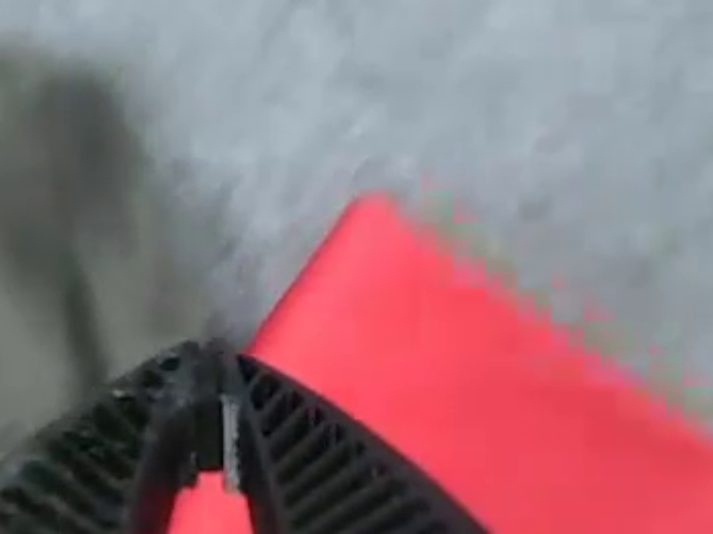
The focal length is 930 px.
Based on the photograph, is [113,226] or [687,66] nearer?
[113,226]

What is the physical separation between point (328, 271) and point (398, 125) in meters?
0.047

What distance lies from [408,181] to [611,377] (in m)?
0.074

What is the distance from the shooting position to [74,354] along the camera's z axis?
0.756ft

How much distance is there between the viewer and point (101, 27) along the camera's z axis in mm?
228

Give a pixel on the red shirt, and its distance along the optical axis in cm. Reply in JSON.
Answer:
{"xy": [494, 442], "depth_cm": 24.4}

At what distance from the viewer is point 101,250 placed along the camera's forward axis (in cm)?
23.1

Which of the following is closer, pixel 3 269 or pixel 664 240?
pixel 3 269

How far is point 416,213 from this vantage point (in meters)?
0.257

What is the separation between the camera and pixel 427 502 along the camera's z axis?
0.100 m

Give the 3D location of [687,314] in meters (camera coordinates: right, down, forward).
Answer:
(0.097, 0.014, 0.285)

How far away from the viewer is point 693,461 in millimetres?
259

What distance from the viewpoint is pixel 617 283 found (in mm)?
277

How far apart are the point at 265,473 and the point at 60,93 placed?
0.151 metres

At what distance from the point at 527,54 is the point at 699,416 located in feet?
0.393

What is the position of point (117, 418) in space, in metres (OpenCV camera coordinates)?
(-0.029, 0.019, 0.112)

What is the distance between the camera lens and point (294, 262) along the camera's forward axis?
24.6 cm
